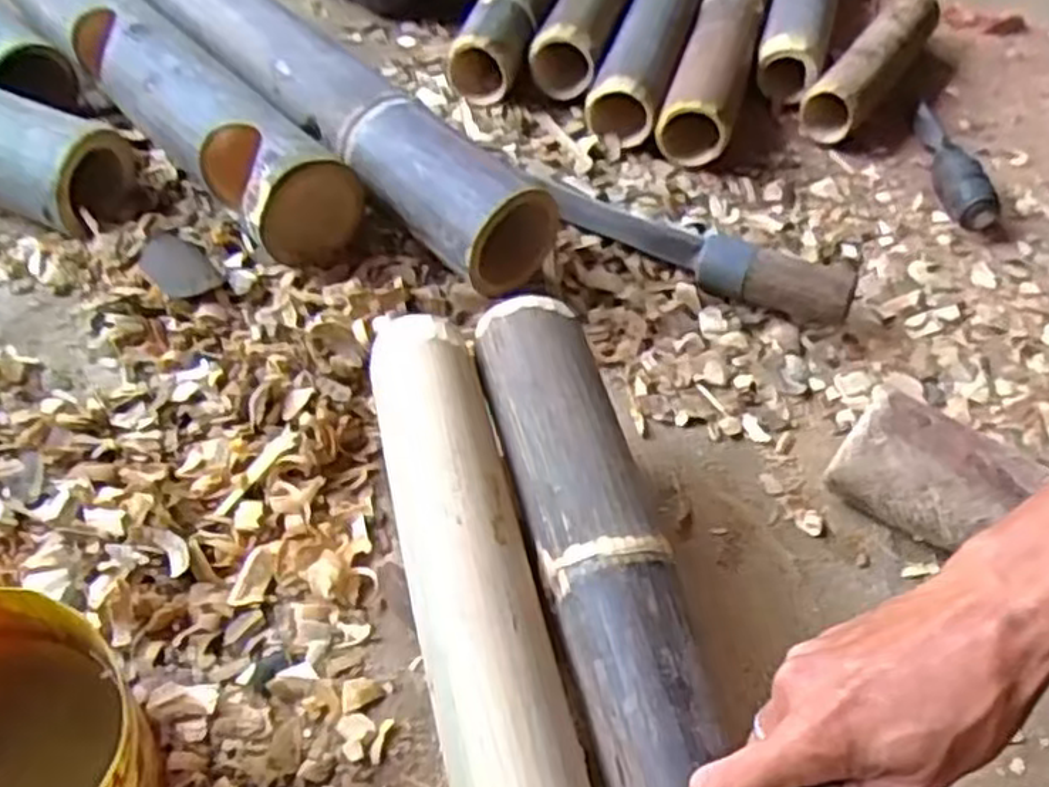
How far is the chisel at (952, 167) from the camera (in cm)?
76.3
